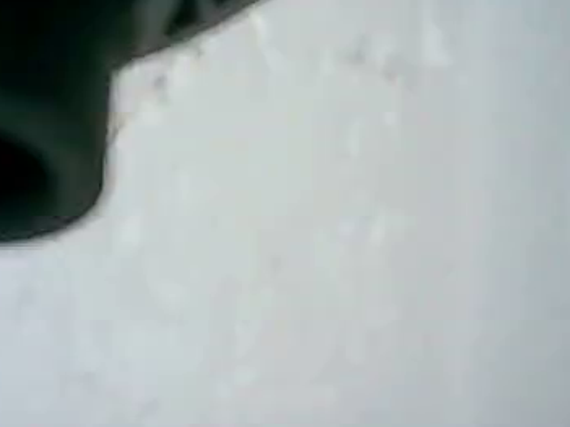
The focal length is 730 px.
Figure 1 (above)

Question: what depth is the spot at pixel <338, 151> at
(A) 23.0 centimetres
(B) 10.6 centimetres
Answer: (A) 23.0 centimetres

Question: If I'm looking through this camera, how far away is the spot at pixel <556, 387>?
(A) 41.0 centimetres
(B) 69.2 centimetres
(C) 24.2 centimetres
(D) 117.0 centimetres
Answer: (C) 24.2 centimetres

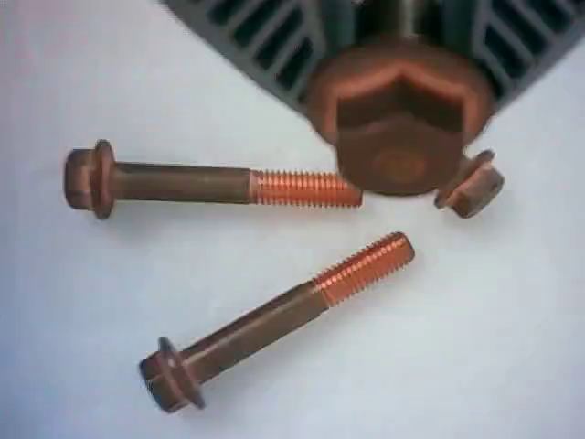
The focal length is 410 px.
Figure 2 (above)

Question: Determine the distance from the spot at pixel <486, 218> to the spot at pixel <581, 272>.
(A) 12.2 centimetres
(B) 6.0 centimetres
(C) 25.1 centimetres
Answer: (B) 6.0 centimetres

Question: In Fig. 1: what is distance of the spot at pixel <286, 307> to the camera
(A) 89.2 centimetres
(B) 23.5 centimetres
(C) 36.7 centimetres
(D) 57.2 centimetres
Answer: (B) 23.5 centimetres

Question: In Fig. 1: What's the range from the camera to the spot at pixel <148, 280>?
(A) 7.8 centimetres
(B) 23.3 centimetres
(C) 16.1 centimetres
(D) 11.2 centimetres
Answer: (B) 23.3 centimetres

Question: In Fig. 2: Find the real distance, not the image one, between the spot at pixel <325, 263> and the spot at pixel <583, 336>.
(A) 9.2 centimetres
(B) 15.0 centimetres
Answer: (B) 15.0 centimetres

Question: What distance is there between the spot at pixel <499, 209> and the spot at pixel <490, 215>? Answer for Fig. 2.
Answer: 0.6 centimetres.

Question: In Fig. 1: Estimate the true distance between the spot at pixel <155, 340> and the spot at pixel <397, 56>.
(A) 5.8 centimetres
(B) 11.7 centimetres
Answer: (B) 11.7 centimetres

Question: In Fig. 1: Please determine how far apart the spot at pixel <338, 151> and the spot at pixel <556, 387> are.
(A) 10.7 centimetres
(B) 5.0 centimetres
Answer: (A) 10.7 centimetres

